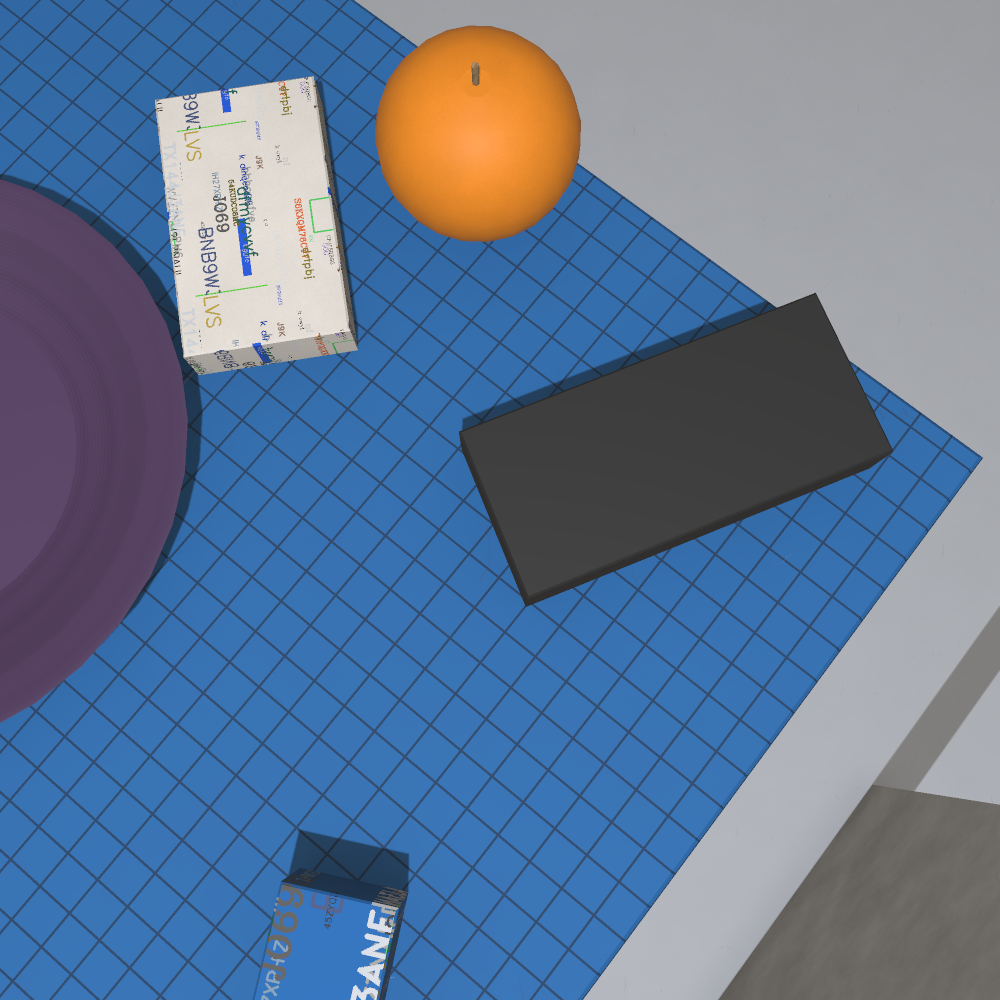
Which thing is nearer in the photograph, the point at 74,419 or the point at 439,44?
the point at 439,44

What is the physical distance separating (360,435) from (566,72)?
110.8 centimetres

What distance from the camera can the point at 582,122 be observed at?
1383 millimetres

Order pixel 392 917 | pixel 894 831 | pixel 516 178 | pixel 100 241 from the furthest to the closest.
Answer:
pixel 894 831 → pixel 100 241 → pixel 516 178 → pixel 392 917

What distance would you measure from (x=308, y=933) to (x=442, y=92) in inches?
11.23

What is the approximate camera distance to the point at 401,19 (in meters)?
1.414

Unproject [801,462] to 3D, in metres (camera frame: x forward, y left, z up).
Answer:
(0.395, -0.108, 0.013)

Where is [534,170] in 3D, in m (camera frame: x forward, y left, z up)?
(0.389, -0.012, 0.117)

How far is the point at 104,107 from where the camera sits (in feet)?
1.498

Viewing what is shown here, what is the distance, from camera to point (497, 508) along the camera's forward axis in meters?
0.392

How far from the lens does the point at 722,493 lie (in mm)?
393

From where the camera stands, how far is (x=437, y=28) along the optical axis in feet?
4.629

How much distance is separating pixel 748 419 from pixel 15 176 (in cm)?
31.1

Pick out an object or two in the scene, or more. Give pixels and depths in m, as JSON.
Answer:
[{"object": "box", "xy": [254, 226], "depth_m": 0.421}]

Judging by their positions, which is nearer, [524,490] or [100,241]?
[524,490]

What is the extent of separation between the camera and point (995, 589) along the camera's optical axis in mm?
1261

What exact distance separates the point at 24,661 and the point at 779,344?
0.297 metres

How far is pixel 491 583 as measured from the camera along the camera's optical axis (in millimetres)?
415
